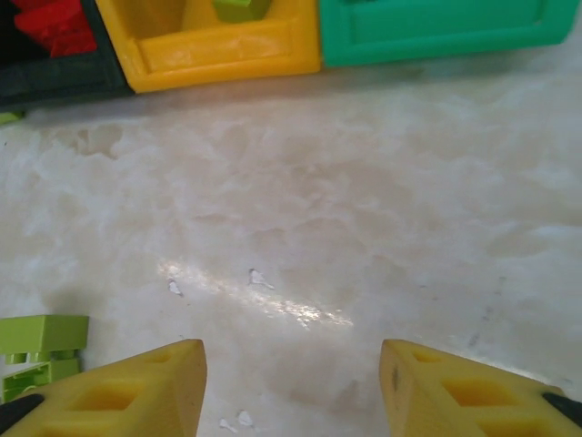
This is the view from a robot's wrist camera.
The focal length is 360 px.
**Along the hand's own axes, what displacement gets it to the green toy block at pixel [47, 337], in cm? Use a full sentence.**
In the end effector's own frame, reaching the green toy block at pixel [47, 337] takes a move of 13.1 centimetres left, 6.6 centimetres down and 7.7 centimetres forward.

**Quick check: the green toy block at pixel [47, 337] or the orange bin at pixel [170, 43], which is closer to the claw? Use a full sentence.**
The fingertips lie closer to one of the green toy block at pixel [47, 337] and the orange bin: the green toy block.

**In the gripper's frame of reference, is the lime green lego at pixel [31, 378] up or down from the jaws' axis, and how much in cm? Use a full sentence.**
According to the wrist camera, the lime green lego at pixel [31, 378] sits relative to the claw's center line at 8.9 centimetres down.

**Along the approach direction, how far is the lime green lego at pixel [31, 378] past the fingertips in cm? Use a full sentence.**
The fingertips would come level with the lime green lego at pixel [31, 378] after a forward move of 6.9 centimetres.

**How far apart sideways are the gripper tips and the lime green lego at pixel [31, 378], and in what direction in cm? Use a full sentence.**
The lateral move that lines the hand up with the lime green lego at pixel [31, 378] is 14.2 centimetres left.

